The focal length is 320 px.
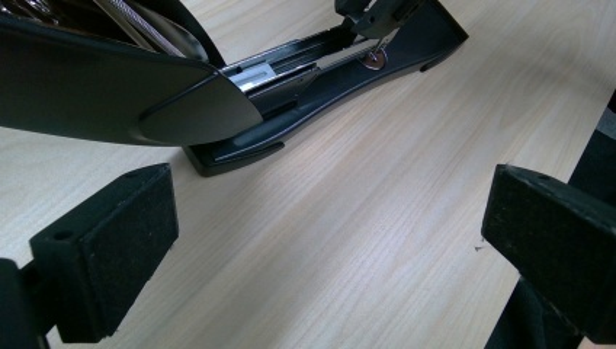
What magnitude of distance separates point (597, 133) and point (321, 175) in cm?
27.1

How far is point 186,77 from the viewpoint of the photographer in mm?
94

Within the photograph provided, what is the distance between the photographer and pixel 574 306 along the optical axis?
0.218 feet

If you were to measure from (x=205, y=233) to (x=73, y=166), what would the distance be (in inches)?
2.99

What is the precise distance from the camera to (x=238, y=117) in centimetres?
13.7

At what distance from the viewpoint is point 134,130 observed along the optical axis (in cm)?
10.2

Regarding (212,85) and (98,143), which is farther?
(98,143)

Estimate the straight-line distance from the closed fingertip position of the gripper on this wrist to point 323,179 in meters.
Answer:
0.078

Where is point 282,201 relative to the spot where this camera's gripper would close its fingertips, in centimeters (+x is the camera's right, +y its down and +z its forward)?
(-2.4, 0.9, 6.7)

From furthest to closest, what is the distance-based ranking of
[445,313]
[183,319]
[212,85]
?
[445,313] > [183,319] > [212,85]

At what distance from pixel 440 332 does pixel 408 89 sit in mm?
161

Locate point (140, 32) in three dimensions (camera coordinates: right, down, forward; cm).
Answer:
(-4.9, -4.2, 9.2)

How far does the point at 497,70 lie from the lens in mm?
262

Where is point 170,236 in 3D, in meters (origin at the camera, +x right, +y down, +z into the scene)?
(-0.039, 0.018, 0.090)

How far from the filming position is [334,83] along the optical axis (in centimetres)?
19.9

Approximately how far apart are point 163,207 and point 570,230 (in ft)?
0.318

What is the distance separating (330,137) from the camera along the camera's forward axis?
0.202 m

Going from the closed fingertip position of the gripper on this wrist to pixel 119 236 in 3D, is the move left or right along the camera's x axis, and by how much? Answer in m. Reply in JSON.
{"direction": "left", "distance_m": 0.050}

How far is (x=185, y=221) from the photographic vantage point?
163 millimetres

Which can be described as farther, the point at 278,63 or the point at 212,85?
the point at 278,63

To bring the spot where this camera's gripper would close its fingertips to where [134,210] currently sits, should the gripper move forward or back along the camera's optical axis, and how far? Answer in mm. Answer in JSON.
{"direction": "back", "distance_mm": 41}

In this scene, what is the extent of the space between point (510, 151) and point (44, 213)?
0.962 feet

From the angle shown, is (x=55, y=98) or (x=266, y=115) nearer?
(x=55, y=98)

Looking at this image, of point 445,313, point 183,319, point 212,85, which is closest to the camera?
point 212,85

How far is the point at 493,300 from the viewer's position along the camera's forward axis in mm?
188

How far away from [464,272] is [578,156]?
154 millimetres

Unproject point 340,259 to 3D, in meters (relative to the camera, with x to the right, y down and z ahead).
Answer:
(0.019, 0.048, 0.175)
